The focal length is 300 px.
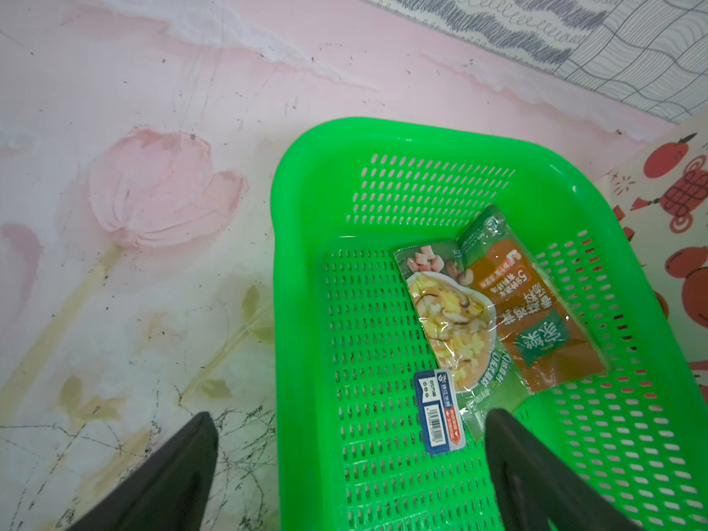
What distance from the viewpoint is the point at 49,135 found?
0.738 feet

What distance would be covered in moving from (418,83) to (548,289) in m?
0.28

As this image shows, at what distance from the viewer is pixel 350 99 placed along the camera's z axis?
0.33 meters

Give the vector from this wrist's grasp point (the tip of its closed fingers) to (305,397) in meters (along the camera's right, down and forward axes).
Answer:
(-0.020, 0.005, 0.034)

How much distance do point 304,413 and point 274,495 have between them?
10.7cm

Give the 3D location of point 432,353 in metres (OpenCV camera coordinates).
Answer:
(0.066, 0.069, 0.252)

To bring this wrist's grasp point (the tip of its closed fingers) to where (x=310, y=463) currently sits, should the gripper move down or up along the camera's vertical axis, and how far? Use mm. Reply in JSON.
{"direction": "down", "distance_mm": 27}

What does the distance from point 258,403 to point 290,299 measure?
10.6 centimetres

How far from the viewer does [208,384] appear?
0.664 ft

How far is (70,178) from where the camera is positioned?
8.63 inches

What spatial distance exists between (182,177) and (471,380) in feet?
0.94

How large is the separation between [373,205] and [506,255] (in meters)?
0.12

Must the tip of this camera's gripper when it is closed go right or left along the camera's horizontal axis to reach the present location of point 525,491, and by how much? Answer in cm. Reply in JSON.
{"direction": "right", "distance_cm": 4.5}

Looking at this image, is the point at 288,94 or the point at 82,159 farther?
the point at 288,94

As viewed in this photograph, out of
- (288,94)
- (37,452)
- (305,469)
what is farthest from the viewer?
(288,94)

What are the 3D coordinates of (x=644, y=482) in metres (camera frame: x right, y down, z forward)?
(0.201, 0.140, 0.211)

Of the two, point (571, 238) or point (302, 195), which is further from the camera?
point (571, 238)

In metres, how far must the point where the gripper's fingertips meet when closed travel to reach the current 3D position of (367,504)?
0.15

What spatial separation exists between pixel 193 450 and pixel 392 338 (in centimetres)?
18.1

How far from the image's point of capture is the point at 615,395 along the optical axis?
22.4 cm

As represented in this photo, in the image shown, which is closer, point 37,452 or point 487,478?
point 37,452

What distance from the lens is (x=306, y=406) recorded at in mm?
129

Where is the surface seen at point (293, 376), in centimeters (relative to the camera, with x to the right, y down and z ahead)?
(-2.7, 4.5, 13.1)

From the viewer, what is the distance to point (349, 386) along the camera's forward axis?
225mm

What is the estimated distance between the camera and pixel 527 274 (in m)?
0.26

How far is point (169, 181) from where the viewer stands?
241 millimetres

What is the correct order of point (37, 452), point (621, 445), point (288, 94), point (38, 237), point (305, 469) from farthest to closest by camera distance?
point (288, 94), point (621, 445), point (38, 237), point (37, 452), point (305, 469)
